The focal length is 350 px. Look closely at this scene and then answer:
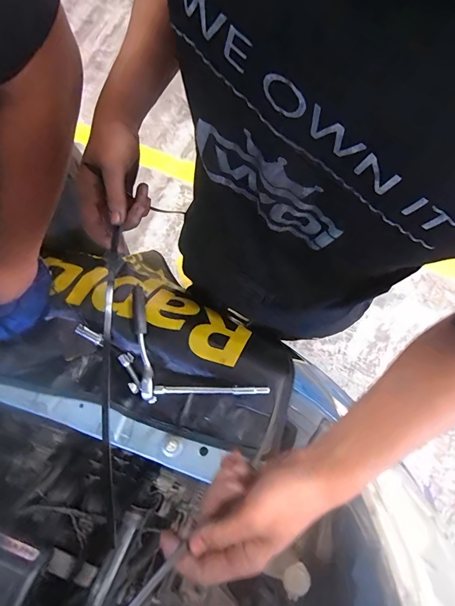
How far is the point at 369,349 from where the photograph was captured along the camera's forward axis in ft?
4.64

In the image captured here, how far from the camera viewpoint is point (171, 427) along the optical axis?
606mm

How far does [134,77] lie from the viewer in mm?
386

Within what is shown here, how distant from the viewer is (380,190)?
235 millimetres

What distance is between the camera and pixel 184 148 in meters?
1.63

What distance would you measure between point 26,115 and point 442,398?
1.627 ft

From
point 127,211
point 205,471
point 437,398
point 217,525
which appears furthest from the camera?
point 205,471

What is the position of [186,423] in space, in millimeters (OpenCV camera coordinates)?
(-71, 211, 612)

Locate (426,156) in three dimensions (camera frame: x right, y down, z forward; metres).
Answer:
(0.120, -0.088, 0.212)

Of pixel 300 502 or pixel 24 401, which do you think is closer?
pixel 300 502

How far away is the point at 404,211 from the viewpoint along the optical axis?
0.24 m

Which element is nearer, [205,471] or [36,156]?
[36,156]

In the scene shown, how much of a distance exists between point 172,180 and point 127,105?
4.167 feet

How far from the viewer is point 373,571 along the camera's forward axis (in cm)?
52.3

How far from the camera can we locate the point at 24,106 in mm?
367

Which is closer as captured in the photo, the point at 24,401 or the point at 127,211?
the point at 127,211

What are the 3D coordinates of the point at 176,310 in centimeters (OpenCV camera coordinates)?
(-9.8, 1.5, 68.0)

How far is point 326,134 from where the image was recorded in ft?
0.75

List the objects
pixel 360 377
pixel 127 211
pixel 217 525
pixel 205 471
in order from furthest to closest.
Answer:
pixel 360 377 → pixel 205 471 → pixel 127 211 → pixel 217 525

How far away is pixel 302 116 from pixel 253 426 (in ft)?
1.67

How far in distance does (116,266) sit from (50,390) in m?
0.26

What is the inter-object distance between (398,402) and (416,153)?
0.711ft

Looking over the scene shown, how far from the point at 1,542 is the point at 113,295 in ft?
1.36
